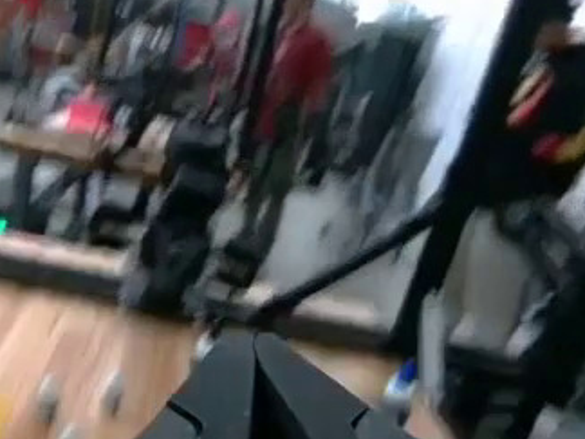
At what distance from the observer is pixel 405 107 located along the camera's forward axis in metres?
3.902

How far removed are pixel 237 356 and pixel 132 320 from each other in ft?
2.578

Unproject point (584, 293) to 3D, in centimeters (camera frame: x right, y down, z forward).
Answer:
(42.2, 11.1, 92.1)

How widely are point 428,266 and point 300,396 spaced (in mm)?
865

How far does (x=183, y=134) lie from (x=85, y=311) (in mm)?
330

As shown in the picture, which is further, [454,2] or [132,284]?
[454,2]

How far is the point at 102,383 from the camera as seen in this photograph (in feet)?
2.160

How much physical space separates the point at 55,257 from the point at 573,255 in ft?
2.820

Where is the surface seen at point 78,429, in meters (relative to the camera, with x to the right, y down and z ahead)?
(-0.213, 0.209, 0.546)

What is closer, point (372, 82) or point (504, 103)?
point (504, 103)

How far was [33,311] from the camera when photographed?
0.786m

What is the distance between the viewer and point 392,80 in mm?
3881

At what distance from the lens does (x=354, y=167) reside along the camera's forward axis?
13.080 feet

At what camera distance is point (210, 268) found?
68.7cm

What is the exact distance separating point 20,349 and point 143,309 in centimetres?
22.9

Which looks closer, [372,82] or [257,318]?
[257,318]

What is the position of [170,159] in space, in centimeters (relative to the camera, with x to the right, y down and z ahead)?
(-14.6, -7.0, 68.7)

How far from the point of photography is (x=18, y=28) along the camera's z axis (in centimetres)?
375.6

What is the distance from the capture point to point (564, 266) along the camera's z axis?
991mm

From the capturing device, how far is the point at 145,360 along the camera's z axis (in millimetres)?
736

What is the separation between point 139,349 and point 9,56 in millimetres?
3746

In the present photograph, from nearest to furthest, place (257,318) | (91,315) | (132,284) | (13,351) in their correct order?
(13,351)
(91,315)
(132,284)
(257,318)

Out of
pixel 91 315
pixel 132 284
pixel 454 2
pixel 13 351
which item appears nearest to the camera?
pixel 13 351
